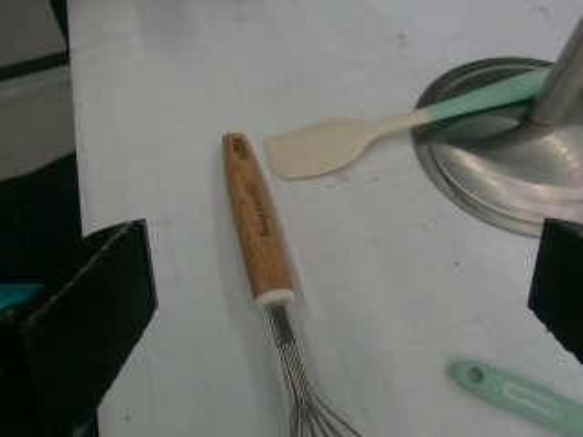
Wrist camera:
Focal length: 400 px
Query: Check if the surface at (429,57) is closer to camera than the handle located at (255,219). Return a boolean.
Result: False
